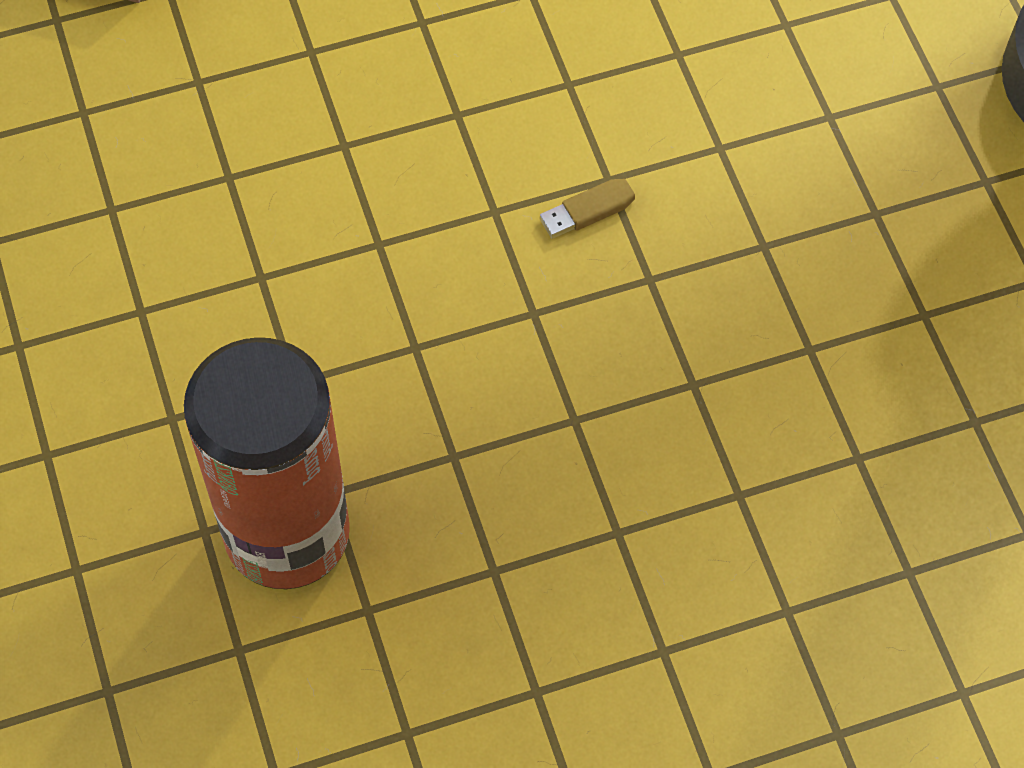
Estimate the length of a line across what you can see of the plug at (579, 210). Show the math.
Real size ≈ 4.4 cm
Opposite edges: (545, 226), (631, 188)
Size in pixels = √((631 - 545)² + (226 - 188)²) = 94 px
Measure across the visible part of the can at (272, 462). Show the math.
Real size ≈ 5.1 cm
Opposite edges: (205, 482), (336, 444)
Size in pixels = √((336 - 205)² + (482 - 444)²) = 136 px
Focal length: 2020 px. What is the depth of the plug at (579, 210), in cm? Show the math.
Depth = focal length × real size / size in pixels = 2020 × 4.4 / 94 = 94.6 cm
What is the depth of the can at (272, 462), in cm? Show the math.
Depth = focal length × real size / size in pixels = 2020 × 5.1 / 136 = 75.8 cm
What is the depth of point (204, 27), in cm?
96.7
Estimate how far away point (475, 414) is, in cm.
88.0
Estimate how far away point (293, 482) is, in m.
0.746
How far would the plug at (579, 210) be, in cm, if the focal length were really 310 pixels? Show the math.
Depth = focal length × real size / size in pixels = 310 × 4.4 / 94 = 14.5 cm
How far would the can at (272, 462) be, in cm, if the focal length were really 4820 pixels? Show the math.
Depth = focal length × real size / size in pixels = 4820 × 5.1 / 136 = 180.8 cm
